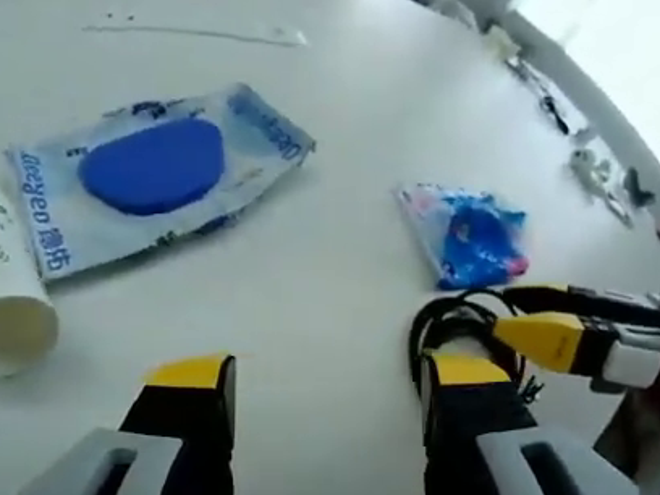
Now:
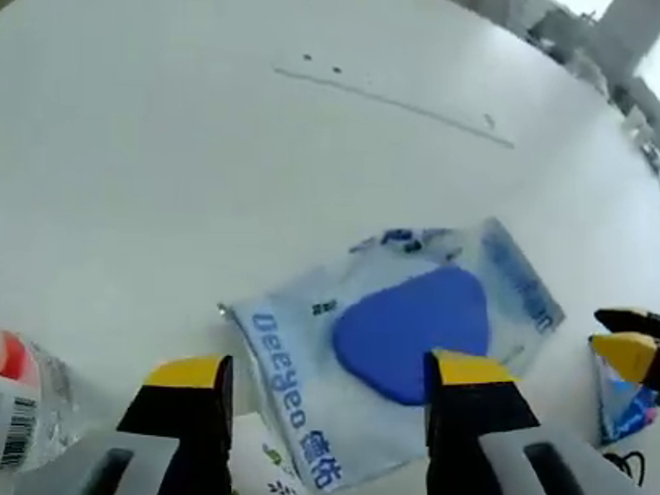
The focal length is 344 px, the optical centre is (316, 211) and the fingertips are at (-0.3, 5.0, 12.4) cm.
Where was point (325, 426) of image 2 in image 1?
[63, 226]
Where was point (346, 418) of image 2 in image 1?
[84, 223]
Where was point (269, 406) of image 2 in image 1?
[18, 200]
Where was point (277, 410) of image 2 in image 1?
[23, 204]
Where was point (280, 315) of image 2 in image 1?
[43, 158]
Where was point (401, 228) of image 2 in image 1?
[150, 101]
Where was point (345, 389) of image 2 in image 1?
[87, 204]
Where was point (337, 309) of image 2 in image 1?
[86, 152]
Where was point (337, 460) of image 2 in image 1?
[68, 250]
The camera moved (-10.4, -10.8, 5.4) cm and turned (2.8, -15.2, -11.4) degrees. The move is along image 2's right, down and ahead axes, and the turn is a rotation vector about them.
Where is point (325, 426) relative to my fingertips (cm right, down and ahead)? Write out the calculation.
Same point in image 1: (63, 226)
Lens distortion: too large to triangulate
Depth ≈ 13.9 cm
Right of the camera ≈ 0.4 cm
Down from the camera ≈ 10.1 cm
Offset = (right, down, depth) - fingertips = (0.4, 10.1, 13.9) - (-0.3, 5.0, 12.4) = (0.7, 5.1, 1.5) cm
Between the fingers? no
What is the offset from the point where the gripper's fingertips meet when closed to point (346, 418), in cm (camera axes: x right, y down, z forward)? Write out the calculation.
Same point in image 1: (84, 223)
Lens distortion: too large to triangulate
Depth ≈ 14.6 cm
Right of the camera ≈ 1.5 cm
Down from the camera ≈ 10.1 cm
Offset = (right, down, depth) - fingertips = (1.5, 10.1, 14.6) - (-0.3, 5.0, 12.4) = (1.8, 5.1, 2.2) cm
Between the fingers? no
